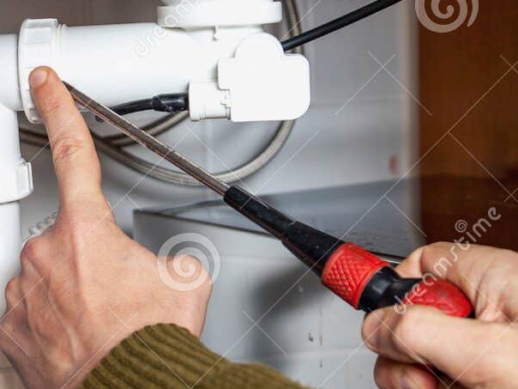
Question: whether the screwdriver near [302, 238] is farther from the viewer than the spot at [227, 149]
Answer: nope

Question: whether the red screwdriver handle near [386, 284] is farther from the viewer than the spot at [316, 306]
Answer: nope

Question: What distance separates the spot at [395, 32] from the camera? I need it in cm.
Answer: 134

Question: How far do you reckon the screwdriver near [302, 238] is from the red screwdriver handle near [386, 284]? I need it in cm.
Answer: 5

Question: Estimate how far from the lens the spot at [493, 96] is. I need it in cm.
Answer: 127

